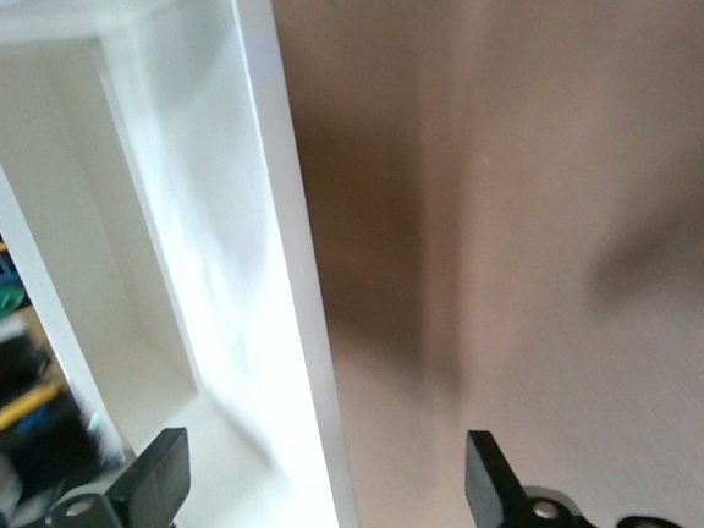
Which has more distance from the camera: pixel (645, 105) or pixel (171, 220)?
Pixel (171, 220) is the farther one.
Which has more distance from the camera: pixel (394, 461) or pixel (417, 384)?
Pixel (394, 461) is the farther one.
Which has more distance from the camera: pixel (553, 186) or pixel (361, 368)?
Pixel (361, 368) is the farther one.
